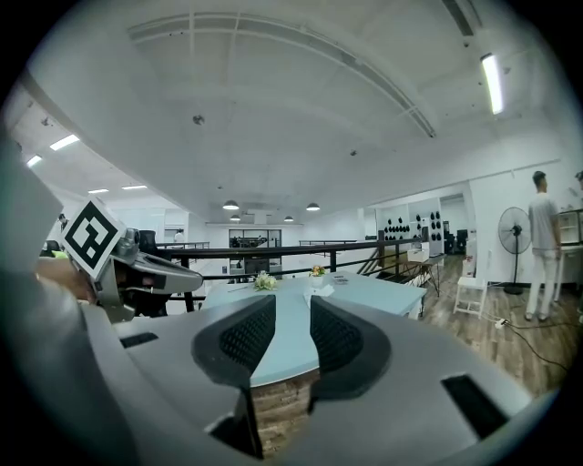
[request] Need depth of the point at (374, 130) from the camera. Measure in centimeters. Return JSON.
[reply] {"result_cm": 241}
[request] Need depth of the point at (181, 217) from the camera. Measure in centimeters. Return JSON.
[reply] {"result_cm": 431}
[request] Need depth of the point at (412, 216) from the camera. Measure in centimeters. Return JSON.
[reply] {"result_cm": 399}
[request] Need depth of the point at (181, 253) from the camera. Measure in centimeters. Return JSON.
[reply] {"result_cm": 88}
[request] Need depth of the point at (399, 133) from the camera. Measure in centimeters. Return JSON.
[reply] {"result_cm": 233}
